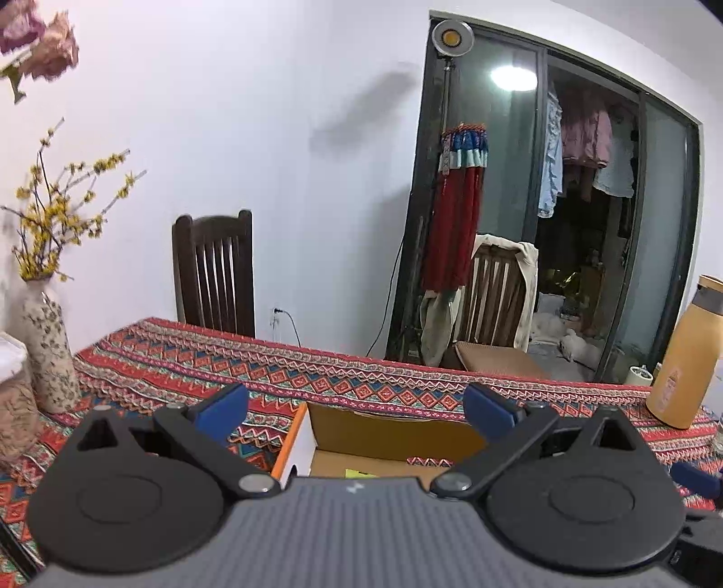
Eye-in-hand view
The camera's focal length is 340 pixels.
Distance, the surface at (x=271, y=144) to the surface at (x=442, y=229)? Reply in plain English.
In the real scene, the surface at (x=271, y=144) and the surface at (x=442, y=229) are separated by 81.8 cm, point to point.
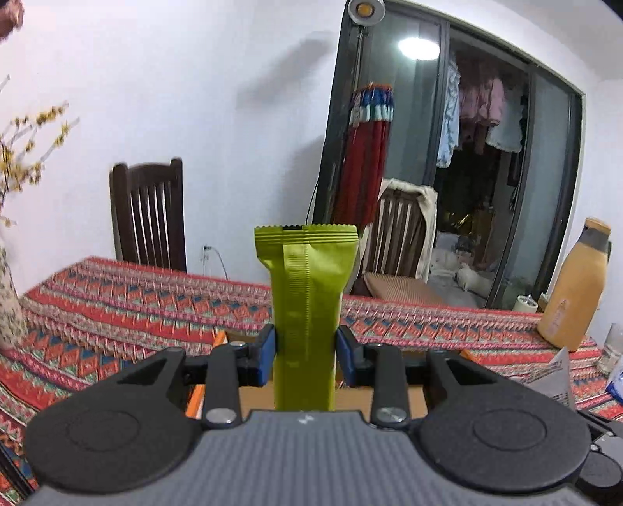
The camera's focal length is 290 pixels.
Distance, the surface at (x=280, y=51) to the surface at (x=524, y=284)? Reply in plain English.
In the real scene, the surface at (x=280, y=51) and the surface at (x=524, y=284) are separated by 279.1 cm, point to point.
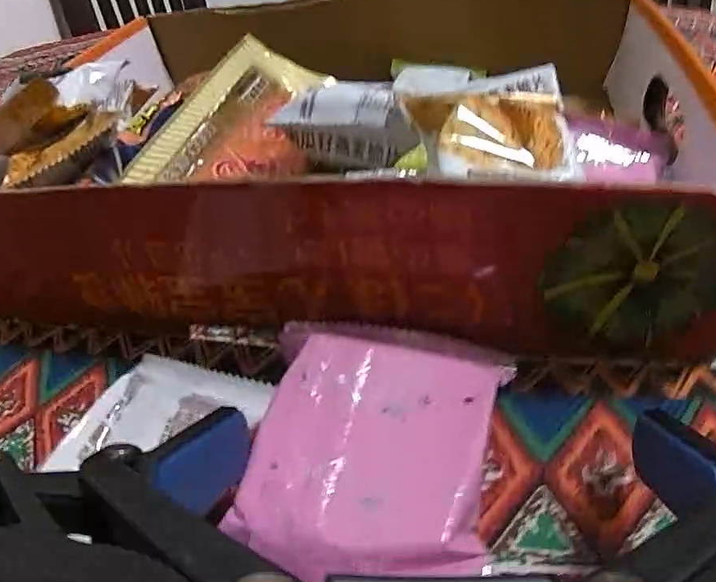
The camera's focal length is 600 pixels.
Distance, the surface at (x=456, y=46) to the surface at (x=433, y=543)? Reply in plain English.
In the real scene, the surface at (x=456, y=46) and the surface at (x=433, y=543) are separated by 29.8 cm, point to point.
